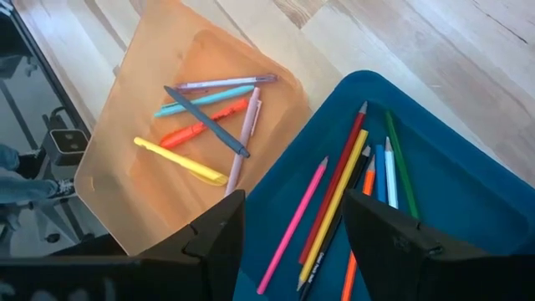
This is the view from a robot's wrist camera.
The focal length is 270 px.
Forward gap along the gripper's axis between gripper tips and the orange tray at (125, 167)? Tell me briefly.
I'd say 25.2 cm.
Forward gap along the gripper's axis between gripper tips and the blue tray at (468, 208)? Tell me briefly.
I'd say 9.6 cm.
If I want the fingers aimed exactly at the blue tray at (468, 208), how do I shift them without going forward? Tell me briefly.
I'd say 15.5 cm right and 6.6 cm down.
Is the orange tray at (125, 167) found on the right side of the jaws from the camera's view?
No
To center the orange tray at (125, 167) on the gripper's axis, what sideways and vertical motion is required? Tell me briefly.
Move 21.1 cm left and 9.8 cm down.
